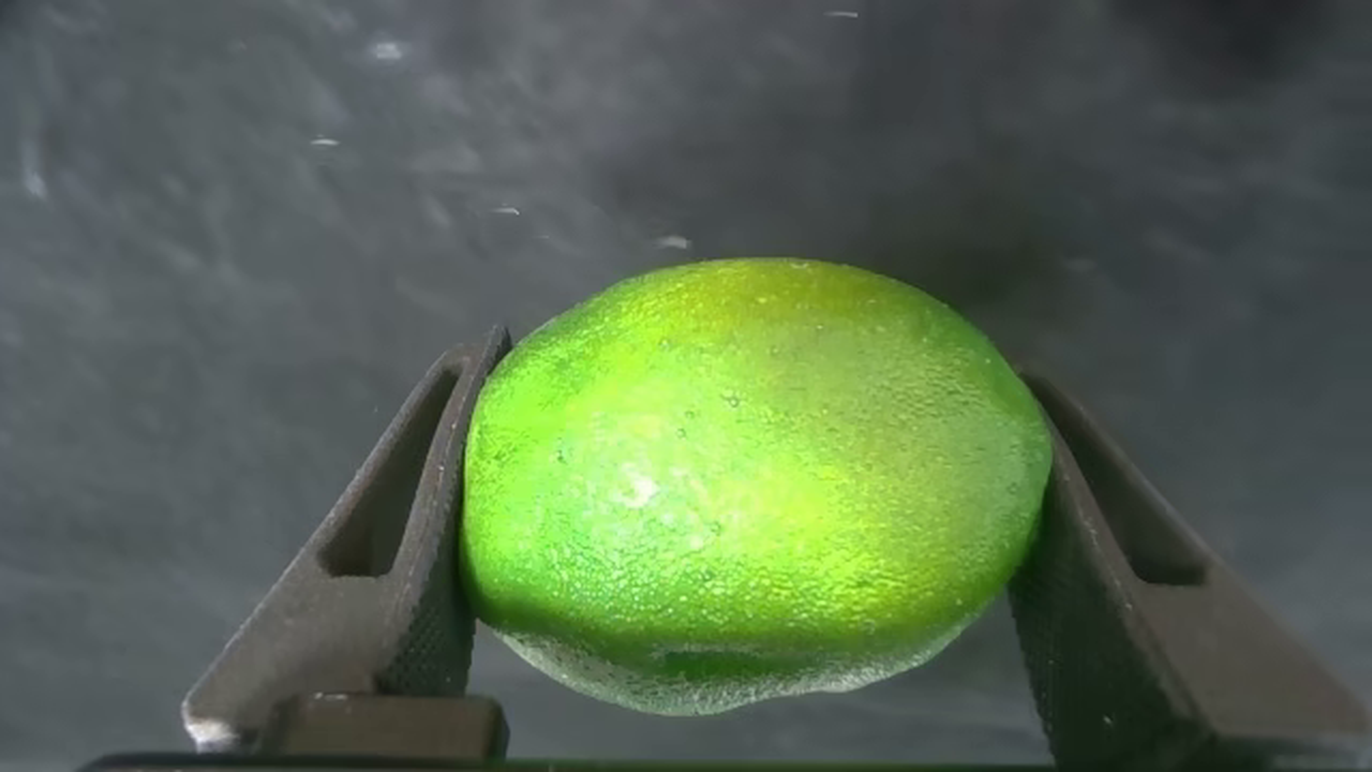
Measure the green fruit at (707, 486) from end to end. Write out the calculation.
Real size ~ 7.4 cm
Edge pixels: (466, 486), (1045, 486)
Size in pixels = 1045 - 466 = 579 px
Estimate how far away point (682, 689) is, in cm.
8.8
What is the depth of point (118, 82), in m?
0.129
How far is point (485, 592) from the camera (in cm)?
8.6
